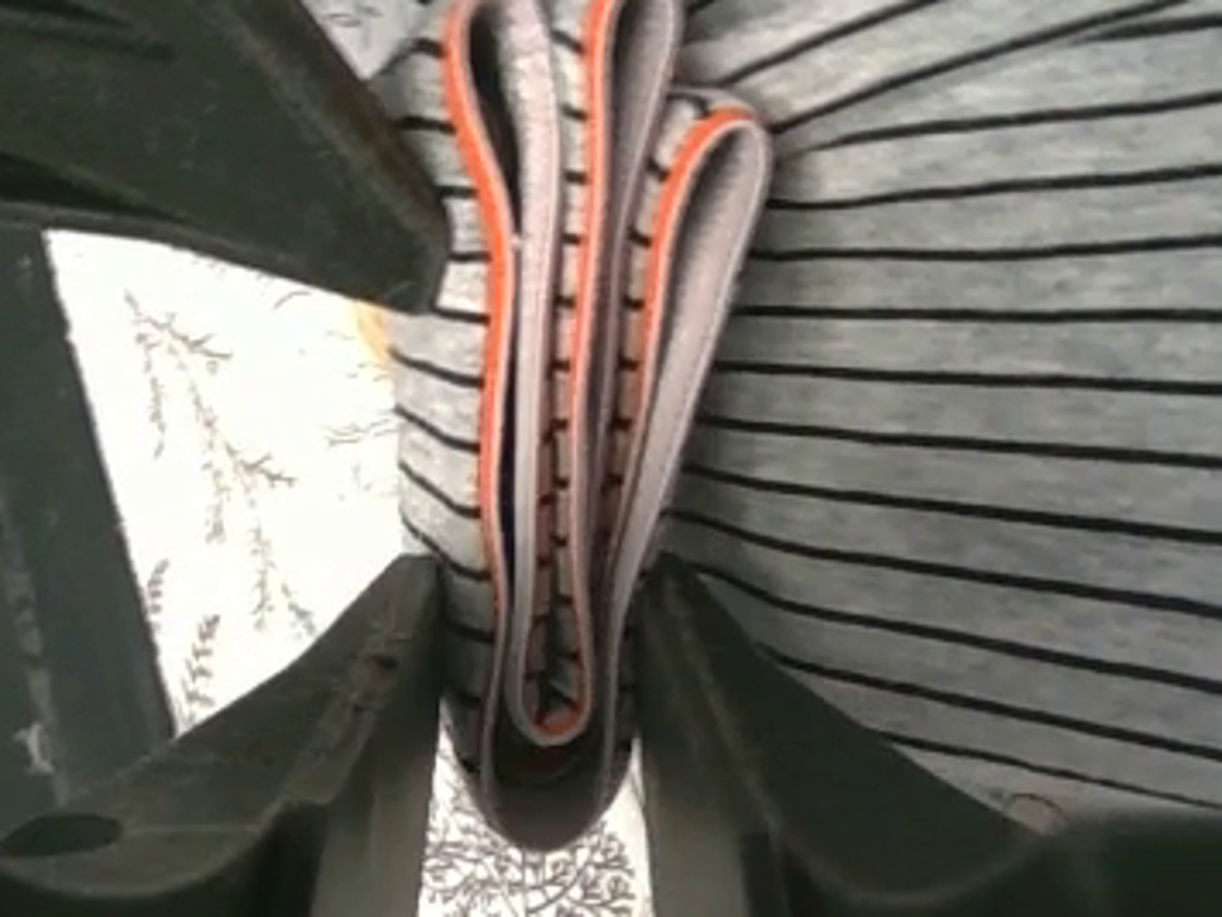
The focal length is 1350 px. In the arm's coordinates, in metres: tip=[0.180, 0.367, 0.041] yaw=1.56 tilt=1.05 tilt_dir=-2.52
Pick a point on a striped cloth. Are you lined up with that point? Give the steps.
Striped cloth: at (1172, 437)
Spot straight below the gripper: (688, 551)
Error right in the image ≈ 0.059 m
Error up in the image ≈ 0.020 m
Image right, in the arm's axes = (cos(yaw), sin(yaw)) = (cos(1.56), sin(1.56)) = (0.011, 1.000)
Image up, in the arm's axes = (-sin(yaw), cos(yaw)) = (-1.000, 0.011)
Move = error right × image right + error up × image up = 0.059 × (0.011, 1.000) + 0.020 × (-1.000, 0.011) = (-0.019, 0.059) m
New position = tip + move = (0.180, 0.367) + (-0.019, 0.059) = (0.161, 0.426) m
Length of the move = √((-0.019)² + 0.059²) = 0.062 m
Lined up (within 0.02 m)? 0.062 ≥ 0.02, so no
